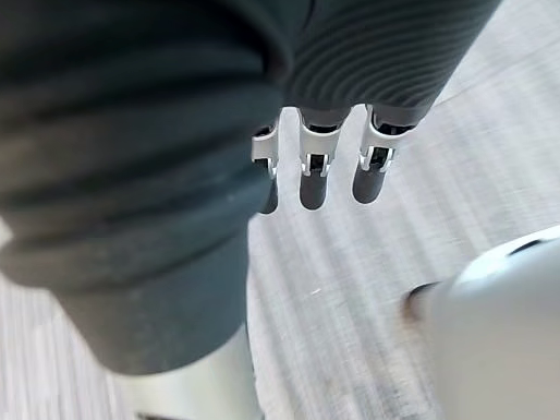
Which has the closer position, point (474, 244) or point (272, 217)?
point (474, 244)

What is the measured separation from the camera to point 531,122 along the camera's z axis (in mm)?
494

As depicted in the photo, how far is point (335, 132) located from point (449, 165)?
460mm

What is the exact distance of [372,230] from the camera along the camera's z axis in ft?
1.84

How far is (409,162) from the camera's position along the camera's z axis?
1.839 ft

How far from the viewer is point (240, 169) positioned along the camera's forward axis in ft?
0.21

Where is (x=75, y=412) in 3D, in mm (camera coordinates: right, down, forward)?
(-515, 512, 805)

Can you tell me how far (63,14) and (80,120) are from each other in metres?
0.01

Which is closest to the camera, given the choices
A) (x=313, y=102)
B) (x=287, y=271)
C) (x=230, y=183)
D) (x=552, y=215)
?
(x=230, y=183)

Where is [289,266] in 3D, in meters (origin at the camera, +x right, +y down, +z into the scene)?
(0.019, 0.108, 0.615)

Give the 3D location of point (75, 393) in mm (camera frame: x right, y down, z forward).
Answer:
(-521, 468, 818)

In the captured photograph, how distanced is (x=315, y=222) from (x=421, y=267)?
198 mm

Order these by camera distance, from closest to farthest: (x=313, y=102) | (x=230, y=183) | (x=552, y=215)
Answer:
(x=230, y=183) < (x=313, y=102) < (x=552, y=215)

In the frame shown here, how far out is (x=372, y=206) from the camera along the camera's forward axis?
0.57m

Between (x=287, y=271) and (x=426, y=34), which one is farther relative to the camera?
(x=287, y=271)

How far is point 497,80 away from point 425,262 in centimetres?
30.8

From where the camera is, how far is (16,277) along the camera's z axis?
55 mm

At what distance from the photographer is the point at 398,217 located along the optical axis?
0.55 m

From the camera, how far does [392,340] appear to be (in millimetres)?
512

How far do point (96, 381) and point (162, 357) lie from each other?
92.9cm

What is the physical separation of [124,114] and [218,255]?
0.03 metres

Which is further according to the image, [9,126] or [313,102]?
[313,102]

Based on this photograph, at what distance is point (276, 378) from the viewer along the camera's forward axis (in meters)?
0.59
